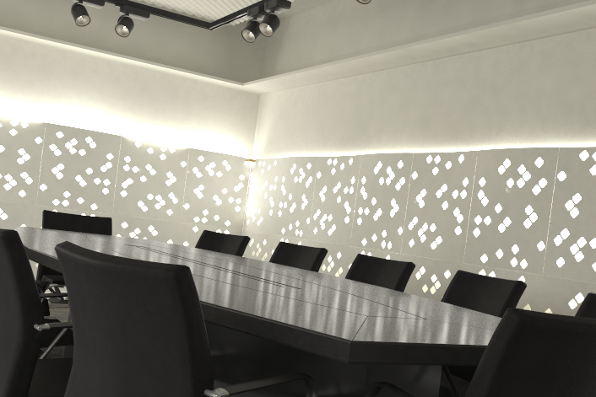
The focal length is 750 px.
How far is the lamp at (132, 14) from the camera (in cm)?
465.2
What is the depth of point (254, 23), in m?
4.273
